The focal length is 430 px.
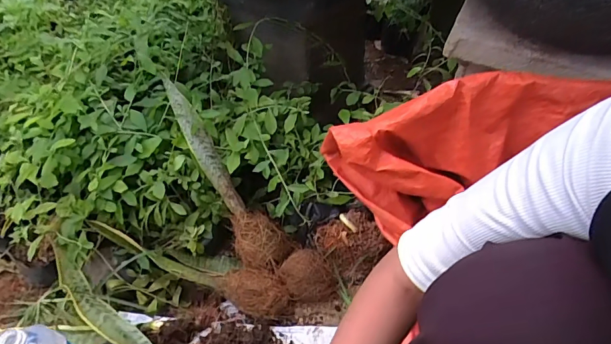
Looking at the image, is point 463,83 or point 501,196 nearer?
point 501,196

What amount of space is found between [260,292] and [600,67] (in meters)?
0.643

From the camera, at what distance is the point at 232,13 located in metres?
1.004

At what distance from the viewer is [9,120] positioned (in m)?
0.791

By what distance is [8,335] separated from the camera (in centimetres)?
52.5

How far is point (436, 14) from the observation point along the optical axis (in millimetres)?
1148

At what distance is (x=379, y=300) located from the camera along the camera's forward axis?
433mm

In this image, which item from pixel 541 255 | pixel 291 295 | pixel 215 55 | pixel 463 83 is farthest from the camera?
pixel 215 55

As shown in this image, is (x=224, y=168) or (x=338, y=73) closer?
(x=224, y=168)

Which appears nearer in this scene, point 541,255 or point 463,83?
point 541,255

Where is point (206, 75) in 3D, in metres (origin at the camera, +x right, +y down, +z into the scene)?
(-0.201, -0.196, 0.870)

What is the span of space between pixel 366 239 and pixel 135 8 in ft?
2.799

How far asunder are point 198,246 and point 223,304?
4.53 inches

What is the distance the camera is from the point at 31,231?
2.316ft

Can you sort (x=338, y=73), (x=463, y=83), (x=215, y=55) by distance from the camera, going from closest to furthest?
(x=463, y=83) < (x=338, y=73) < (x=215, y=55)

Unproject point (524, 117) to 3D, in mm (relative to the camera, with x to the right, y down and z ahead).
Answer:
(332, -83, 646)

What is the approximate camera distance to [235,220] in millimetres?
777

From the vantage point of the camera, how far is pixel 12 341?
52.6 centimetres

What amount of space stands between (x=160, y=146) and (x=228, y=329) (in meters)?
0.348

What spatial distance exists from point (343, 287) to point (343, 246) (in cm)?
7.4

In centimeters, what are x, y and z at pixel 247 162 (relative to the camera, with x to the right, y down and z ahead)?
(-10.7, -1.8, 78.8)

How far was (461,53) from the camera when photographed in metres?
0.726

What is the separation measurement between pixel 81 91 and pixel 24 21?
1.175ft
